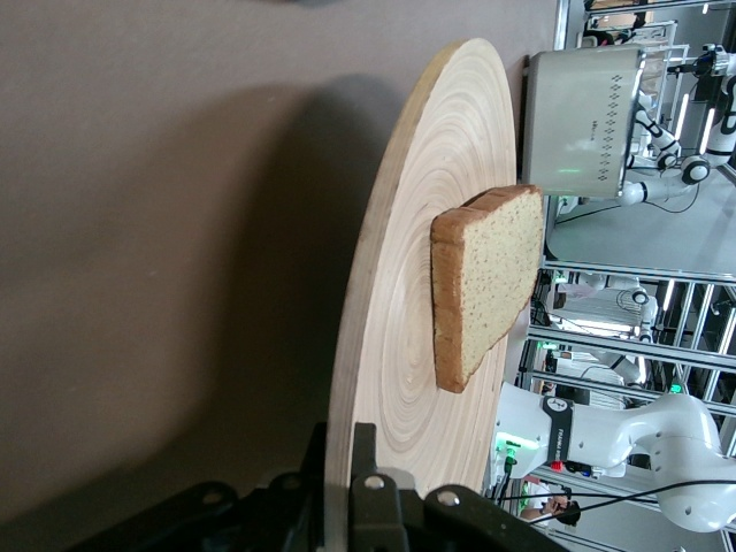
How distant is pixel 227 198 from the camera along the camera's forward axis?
0.15 m

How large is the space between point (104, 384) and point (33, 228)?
0.141ft

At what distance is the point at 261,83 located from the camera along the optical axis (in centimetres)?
15.8

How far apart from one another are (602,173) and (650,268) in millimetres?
1524

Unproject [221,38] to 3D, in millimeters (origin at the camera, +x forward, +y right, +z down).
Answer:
(139, -47, -76)

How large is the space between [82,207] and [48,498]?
0.07m

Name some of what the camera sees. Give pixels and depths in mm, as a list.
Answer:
- plate (403, 332): 221 mm
- bread (490, 282): 277 mm

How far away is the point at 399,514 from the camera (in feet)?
0.34

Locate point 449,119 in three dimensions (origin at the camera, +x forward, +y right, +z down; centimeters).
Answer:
(20.3, 3.5, -7.4)

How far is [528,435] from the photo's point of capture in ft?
2.74

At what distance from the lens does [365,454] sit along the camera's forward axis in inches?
5.36

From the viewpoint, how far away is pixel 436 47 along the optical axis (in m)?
0.33

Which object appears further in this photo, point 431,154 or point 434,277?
point 434,277

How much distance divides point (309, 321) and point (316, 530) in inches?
3.78

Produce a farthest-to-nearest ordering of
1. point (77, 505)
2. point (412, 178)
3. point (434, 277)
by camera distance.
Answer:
point (434, 277) → point (412, 178) → point (77, 505)

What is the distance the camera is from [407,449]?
0.803 ft

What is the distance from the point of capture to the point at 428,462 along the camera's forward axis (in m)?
0.27
